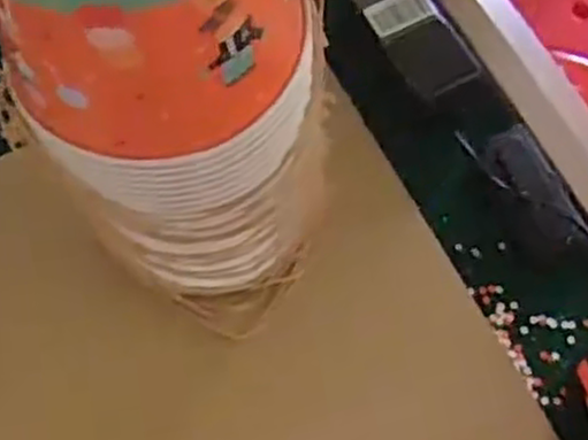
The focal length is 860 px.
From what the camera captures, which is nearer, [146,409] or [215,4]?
[215,4]

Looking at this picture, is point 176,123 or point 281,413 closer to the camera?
point 176,123

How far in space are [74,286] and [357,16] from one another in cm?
29.9

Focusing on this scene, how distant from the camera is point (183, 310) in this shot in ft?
2.05

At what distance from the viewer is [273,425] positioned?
0.61 m

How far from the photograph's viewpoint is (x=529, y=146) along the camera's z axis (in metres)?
0.63

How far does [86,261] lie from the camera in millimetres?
630

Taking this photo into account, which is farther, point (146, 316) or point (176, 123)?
point (146, 316)

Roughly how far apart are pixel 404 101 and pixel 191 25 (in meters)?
0.32

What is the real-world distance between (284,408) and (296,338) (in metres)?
0.05

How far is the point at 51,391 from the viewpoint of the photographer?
620 millimetres

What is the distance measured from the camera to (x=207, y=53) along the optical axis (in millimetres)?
387

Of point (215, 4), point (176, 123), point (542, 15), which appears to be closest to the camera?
point (215, 4)

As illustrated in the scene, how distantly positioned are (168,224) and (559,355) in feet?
0.95

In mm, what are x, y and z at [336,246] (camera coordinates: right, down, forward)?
(31, 19, 616)

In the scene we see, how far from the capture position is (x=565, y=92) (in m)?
0.67

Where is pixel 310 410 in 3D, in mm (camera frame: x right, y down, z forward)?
(12, 136, 610)

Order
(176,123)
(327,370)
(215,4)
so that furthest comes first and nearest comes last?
(327,370)
(176,123)
(215,4)

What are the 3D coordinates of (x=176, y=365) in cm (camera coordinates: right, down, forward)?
(-8.5, 10.6, 62.2)

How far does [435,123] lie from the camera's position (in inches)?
25.72

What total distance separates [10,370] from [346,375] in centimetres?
24.0

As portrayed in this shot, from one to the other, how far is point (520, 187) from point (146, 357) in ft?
0.99

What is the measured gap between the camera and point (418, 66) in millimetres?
656
